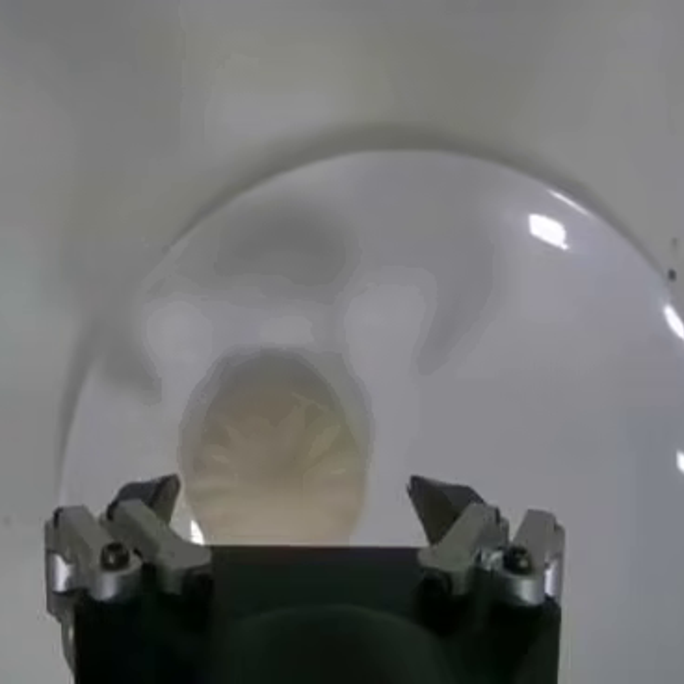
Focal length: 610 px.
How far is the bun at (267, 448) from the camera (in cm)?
28.8
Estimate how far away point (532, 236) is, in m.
0.291
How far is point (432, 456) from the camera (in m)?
0.294
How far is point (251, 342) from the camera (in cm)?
28.0
